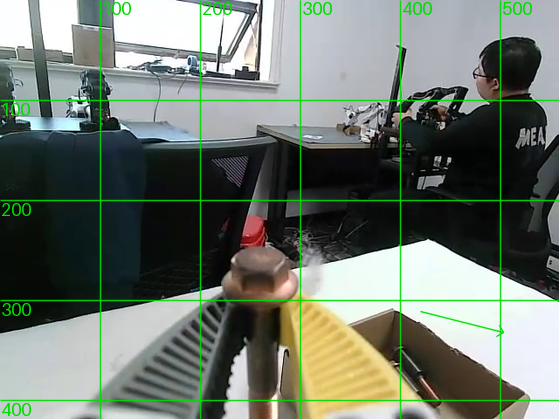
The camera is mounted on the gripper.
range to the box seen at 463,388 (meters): 0.39
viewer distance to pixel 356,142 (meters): 2.32
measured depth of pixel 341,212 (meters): 2.92
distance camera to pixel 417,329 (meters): 0.43
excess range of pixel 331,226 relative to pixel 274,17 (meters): 0.44
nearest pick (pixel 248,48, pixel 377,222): pixel 377,222
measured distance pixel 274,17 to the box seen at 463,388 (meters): 2.45
